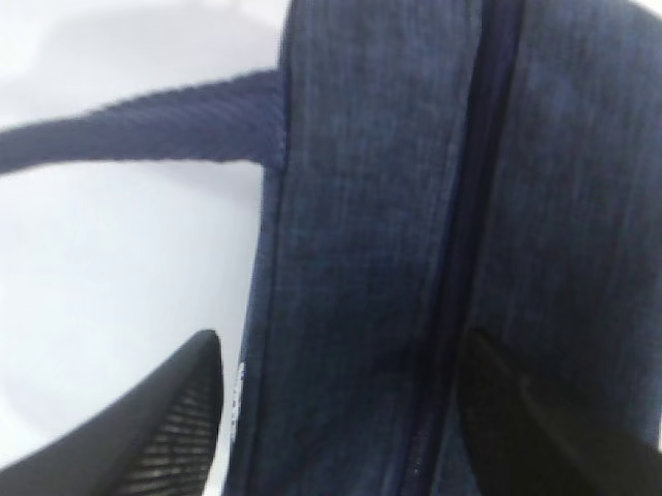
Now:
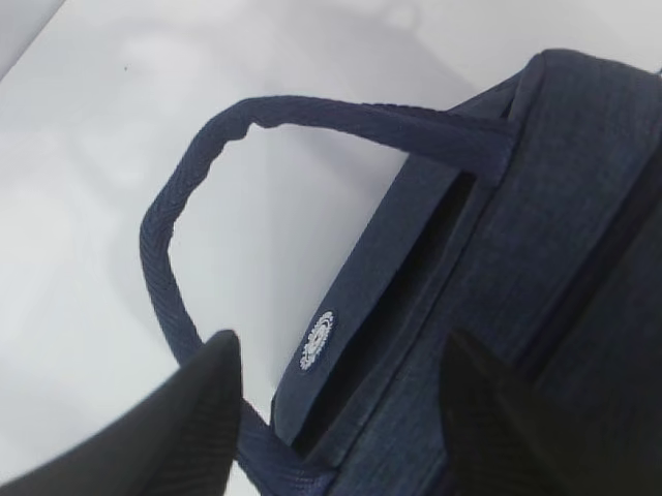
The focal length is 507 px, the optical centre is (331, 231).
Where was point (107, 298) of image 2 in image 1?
[18, 430]
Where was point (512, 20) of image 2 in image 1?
out of view
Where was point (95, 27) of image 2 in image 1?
out of view
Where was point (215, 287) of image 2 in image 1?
[133, 373]
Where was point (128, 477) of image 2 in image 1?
on the gripper
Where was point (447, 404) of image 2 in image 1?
on the gripper
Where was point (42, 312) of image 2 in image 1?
out of view
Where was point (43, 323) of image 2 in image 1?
out of view
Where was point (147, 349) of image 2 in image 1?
hidden
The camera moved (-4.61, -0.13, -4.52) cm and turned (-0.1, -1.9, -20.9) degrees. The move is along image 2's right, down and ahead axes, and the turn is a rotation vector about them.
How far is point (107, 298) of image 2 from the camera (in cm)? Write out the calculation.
In image 1: (18, 430)
Lens distortion: small
Without the rotation = (18, 430) rotated by (0.1, 1.9, 20.9) degrees = (-8, 306)
Disparity in x = -8 - 107 = -115 px
Pixels from centre = -8 - 331 = -339 px
Depth = (focal length * move right - pixels from centre * move ahead) / disparity = (507 * (-4.61) - (-339) * (-4.52)) / (-115) = (-2337.27 - 1532.28) / (-115) = -3869.55 / (-115) = 33.6 cm
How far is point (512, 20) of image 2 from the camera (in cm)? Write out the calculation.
In image 1: out of view, so can't triangulate
Depth by eye ~ 32.0 cm
